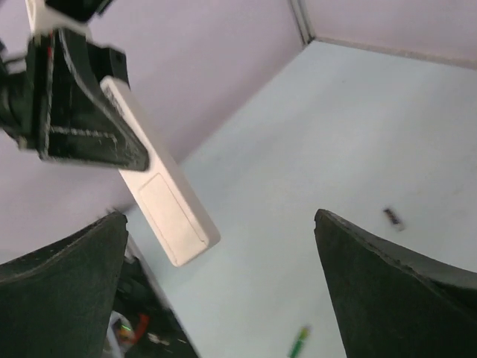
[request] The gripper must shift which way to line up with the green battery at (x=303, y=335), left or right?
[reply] right
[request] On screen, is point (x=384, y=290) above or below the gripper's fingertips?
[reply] below
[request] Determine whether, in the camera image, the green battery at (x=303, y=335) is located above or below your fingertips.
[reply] below
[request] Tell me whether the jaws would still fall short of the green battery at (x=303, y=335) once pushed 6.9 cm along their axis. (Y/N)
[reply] N
